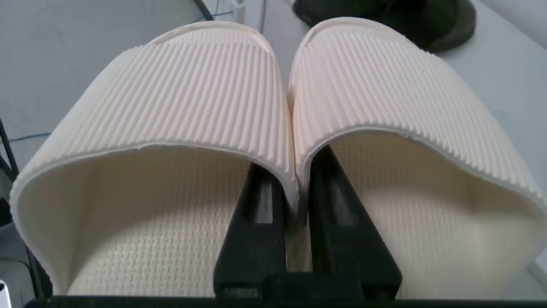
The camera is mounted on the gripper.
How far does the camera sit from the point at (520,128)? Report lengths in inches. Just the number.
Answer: 14.3
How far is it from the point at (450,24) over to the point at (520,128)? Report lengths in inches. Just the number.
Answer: 6.7
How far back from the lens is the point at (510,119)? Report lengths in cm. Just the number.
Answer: 37.4
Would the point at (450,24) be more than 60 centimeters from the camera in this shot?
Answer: nope
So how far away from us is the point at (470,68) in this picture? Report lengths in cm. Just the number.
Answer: 41.0
